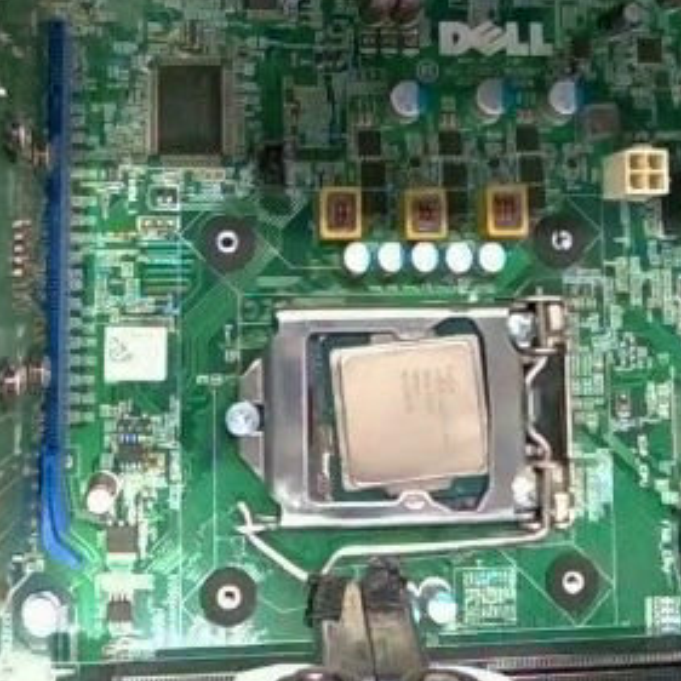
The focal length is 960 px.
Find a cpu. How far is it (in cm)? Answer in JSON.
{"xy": [413, 415], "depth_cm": 20.5}
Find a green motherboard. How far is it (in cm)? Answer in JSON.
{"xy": [258, 323], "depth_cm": 21.0}
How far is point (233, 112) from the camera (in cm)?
21.3
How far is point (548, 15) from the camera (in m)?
0.223
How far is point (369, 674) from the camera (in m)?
0.110
